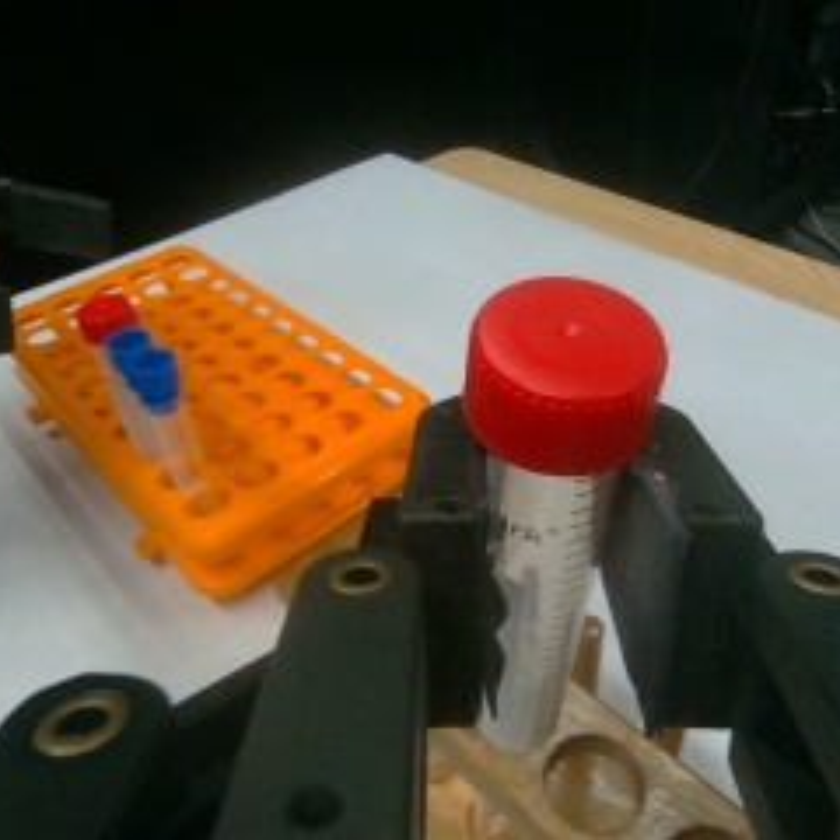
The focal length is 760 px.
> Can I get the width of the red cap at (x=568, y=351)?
1.7 cm
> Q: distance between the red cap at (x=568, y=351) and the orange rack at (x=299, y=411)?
29.4 cm
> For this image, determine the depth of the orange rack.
34.7 cm
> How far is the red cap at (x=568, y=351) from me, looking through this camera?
6.5 cm
